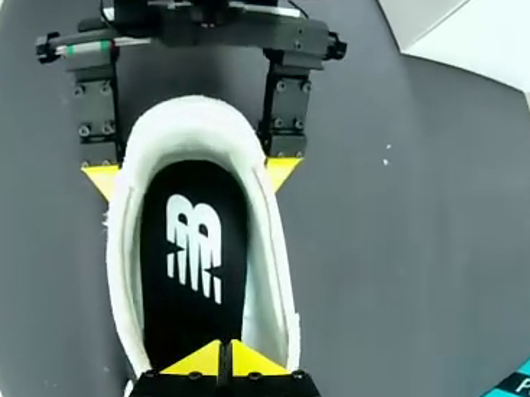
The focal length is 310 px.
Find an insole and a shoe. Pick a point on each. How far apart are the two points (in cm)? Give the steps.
Insole: at (194, 211), depth ~ 16.3 cm
Shoe: at (198, 264), depth ~ 16.4 cm
Offset across the image ~ 2.9 cm
Depth offset = 16.4 - 16.3 = 0.1 cm
Straight-line distance = sqrt(offset across the image**2 + depth offset**2) = sqrt(2.9**2 + 0.1**2) = 2.9 cm
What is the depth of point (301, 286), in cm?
21.3
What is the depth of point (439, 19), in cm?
16.2
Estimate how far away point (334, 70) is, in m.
0.220
